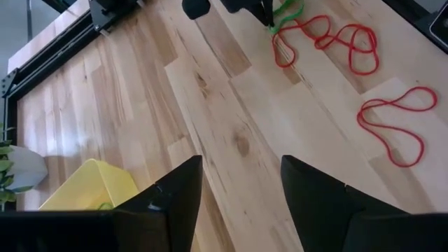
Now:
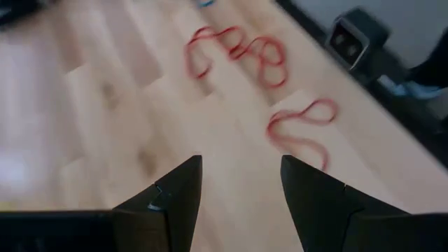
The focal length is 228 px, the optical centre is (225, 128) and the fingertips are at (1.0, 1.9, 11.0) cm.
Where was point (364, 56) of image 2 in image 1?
out of view
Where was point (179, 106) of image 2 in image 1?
[268, 94]
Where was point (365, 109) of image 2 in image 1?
out of view
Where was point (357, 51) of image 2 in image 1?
out of view
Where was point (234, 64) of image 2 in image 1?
[321, 53]
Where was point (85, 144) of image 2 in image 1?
[185, 126]
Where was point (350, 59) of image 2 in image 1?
out of view
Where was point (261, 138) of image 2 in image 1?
[351, 124]
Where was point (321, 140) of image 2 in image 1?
[418, 127]
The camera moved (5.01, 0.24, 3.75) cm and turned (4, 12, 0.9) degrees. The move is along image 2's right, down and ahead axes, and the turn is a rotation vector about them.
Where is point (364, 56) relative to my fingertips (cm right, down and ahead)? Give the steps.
In image 1: out of view, so can't triangulate
Depth by eye ≈ 22.5 cm
Right of the camera ≈ 13.9 cm
Down from the camera ≈ -7.2 cm
From the fingertips = (right, down, depth) - fingertips = (13.9, -7.2, 22.5) - (1.0, 1.9, 11.0) = (12.9, -9.1, 11.5) cm
Would the fingertips close on that exact spot? no
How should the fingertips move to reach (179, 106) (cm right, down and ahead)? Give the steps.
In image 1: (268, 94)
Lens distortion: small
Corrected for the turn = (268, 94) rotated by (-4, -12, -0.9) degrees = (219, 110)
Shift in x = 219 - 179 = 40 px
Pixels from centre = 219 - 225 = -6 px
Depth = (focal length × move right - pixels from centre × move ahead) / shift = (228 × 5.01 - (-6) × 3.75) / 40 = (1142.28 - (-22.5)) / 40 = 1164.78 / 40 = 29.1 cm
Right of the camera = (x - centre x) × depth / focal length = (179 - 225) × 29.1 / 228 = -5.9 cm
Down from the camera = (y - centre y) × depth / focal length = (106 - 128) × 29.1 / 228 = -2.8 cm
From the fingertips = (right, down, depth) - fingertips = (-5.9, -2.8, 29.1) - (1.0, 1.9, 11.0) = (-6.9, -4.7, 18.1) cm
Would the fingertips close on that exact spot? no
